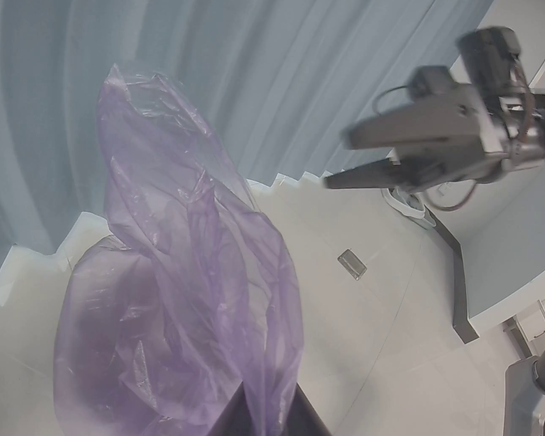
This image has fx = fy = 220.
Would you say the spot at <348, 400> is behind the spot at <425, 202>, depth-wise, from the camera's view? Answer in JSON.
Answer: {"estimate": false}
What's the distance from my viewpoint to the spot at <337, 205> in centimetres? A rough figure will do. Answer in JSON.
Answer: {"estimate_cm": 111}
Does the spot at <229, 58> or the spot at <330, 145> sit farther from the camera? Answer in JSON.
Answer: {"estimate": "spot at <330, 145>"}
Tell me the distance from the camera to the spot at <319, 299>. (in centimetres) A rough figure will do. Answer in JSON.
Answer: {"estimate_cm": 63}
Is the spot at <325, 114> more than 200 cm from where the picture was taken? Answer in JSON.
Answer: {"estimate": false}
